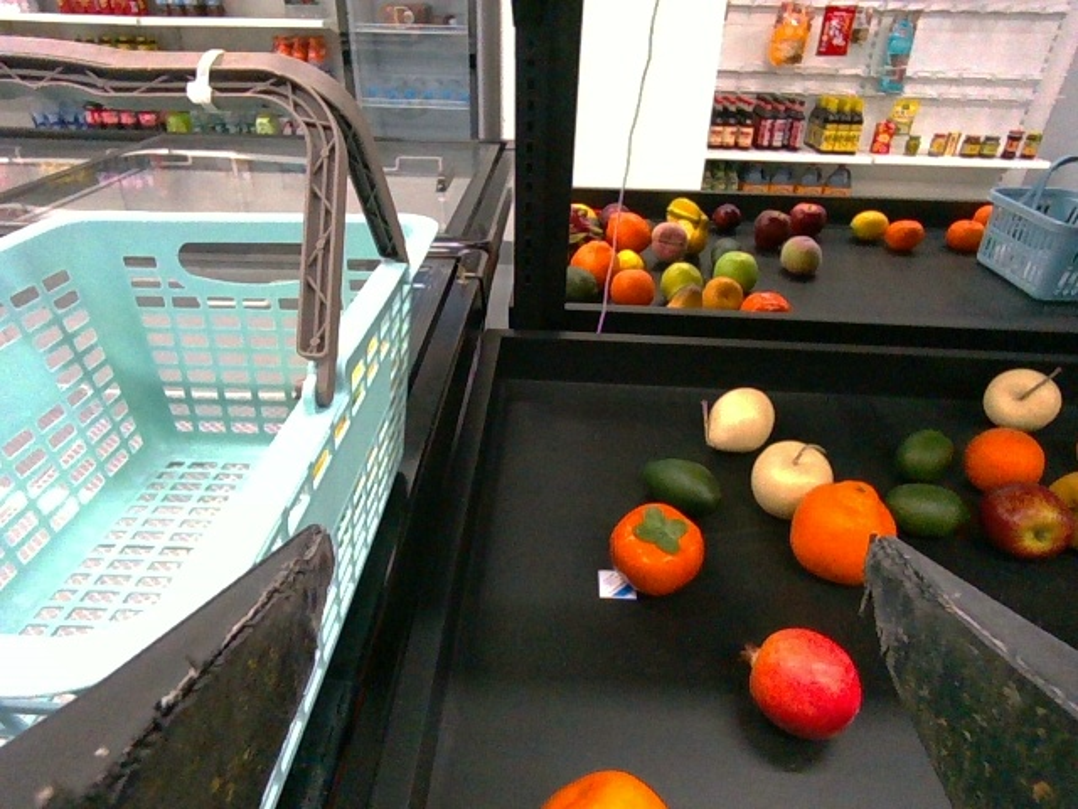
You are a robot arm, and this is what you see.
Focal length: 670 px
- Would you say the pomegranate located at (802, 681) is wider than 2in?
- Yes.
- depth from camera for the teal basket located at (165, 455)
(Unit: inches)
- About 21.0in.
